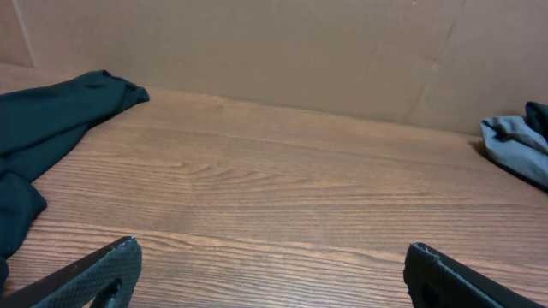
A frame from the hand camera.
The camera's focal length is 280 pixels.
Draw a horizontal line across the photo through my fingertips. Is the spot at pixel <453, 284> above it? No.
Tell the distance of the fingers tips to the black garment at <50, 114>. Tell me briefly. 431 millimeters away.
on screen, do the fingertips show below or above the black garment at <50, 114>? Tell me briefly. The fingertips appear below the black garment at <50, 114> in the 2D image.
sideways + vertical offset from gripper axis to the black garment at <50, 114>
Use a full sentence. Move the gripper 311 millimeters to the left and 45 millimeters down.
